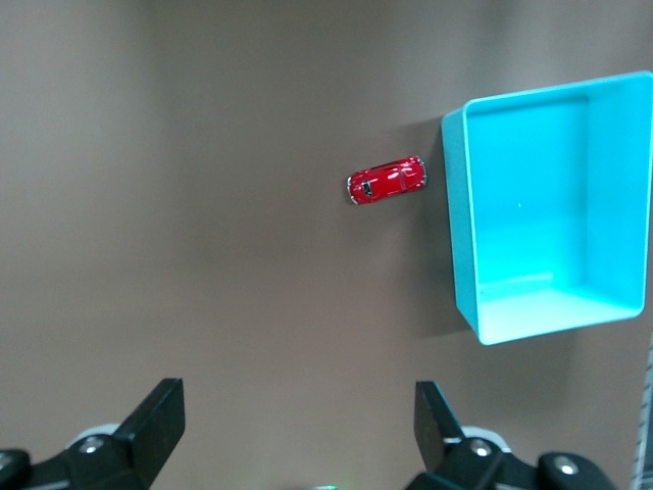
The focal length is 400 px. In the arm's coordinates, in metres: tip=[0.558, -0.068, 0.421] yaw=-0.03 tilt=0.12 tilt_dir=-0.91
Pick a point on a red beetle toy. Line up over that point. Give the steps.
Red beetle toy: at (402, 176)
Where the gripper would land: (295, 227)
Gap right in the image ≈ 0.149 m
Gap up in the image ≈ 0.073 m
Image right, in the arm's axes = (cos(yaw), sin(yaw)) = (cos(-0.03), sin(-0.03)) = (1.000, -0.030)
Image up, in the arm's axes = (-sin(yaw), cos(yaw)) = (0.030, 1.000)
Move = gap right × image right + gap up × image up = 0.149 × (1.000, -0.030) + 0.073 × (0.030, 1.000) = (0.151, 0.069) m
Target = tip + move = (0.558, -0.068) + (0.151, 0.069) = (0.709, 0.001) m
Distance to move = √(0.151² + 0.069²) = 0.166 m
Lined up to begin with (within 0.02 m)? 0.166 ≥ 0.02, so no
